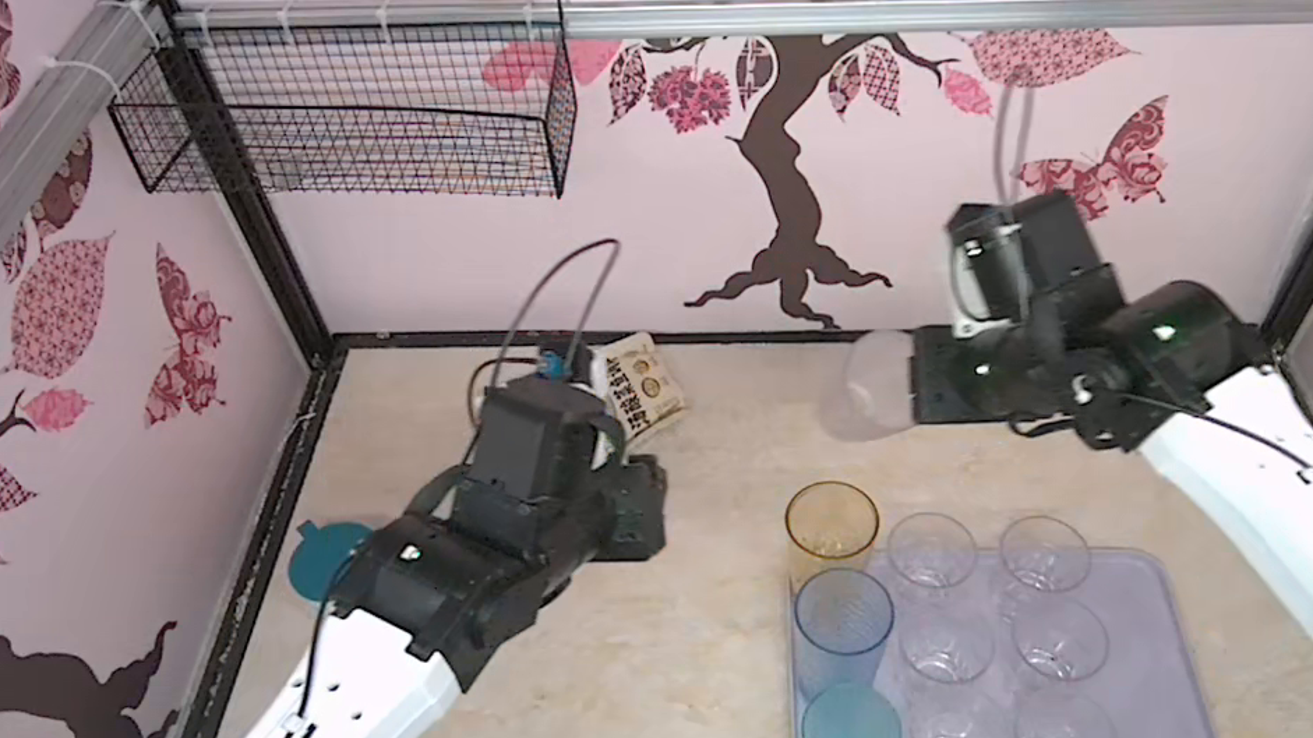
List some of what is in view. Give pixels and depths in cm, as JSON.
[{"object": "lilac plastic tray", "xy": [994, 681], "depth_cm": 94.9}, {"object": "blue tall glass", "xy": [836, 607], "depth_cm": 90.4}, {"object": "clear glass back row", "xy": [1062, 639], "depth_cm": 96.5}, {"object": "yellow tall glass", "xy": [830, 523], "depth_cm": 90.8}, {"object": "teal frosted glass", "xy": [847, 735], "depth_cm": 88.8}]
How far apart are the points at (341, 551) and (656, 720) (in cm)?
33.9
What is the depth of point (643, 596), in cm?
101.1
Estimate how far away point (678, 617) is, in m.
0.999
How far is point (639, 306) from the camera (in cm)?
123.6
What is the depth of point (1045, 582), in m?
1.005
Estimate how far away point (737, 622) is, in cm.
99.2
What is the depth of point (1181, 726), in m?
0.918
